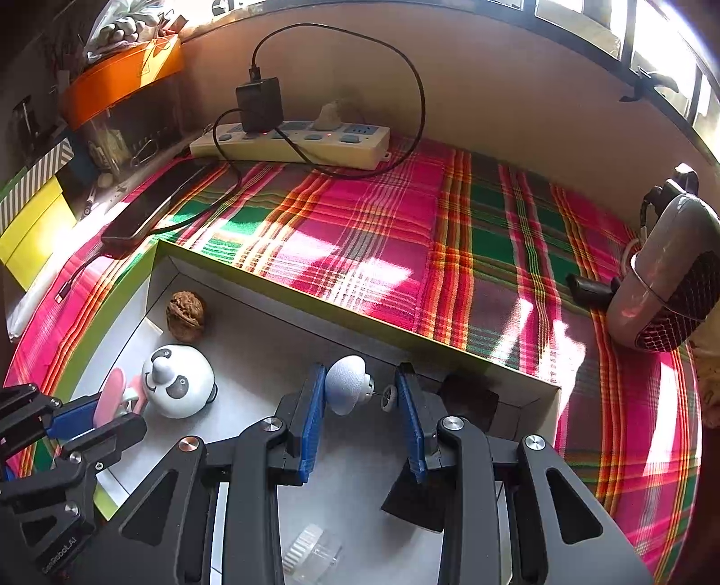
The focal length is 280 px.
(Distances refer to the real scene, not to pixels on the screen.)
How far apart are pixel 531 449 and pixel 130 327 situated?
0.722ft

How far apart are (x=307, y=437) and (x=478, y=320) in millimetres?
124

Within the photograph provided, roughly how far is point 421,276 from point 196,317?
0.453 ft

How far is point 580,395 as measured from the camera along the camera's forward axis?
4.96 inches

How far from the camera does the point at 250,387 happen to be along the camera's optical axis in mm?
128

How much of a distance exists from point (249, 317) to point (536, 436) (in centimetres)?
15.0

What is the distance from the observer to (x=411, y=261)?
184 millimetres

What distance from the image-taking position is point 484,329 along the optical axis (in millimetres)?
153

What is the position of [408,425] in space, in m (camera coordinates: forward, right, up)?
(0.086, 0.017, -0.042)

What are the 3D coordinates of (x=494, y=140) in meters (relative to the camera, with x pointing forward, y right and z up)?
(0.284, 0.175, 0.209)

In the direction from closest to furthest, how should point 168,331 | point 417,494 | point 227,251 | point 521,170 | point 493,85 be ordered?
point 417,494 → point 168,331 → point 227,251 → point 493,85 → point 521,170

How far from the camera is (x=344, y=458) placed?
0.364 feet

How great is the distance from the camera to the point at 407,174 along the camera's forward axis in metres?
0.255

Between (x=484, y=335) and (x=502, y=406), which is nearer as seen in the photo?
(x=502, y=406)

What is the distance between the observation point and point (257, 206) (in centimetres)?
21.9

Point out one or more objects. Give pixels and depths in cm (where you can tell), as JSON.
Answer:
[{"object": "plaid cloth", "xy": [383, 216], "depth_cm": 21.0}, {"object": "small grey fan", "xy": [666, 279]}]

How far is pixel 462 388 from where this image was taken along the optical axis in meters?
0.111

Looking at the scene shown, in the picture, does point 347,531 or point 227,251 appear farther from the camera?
point 227,251
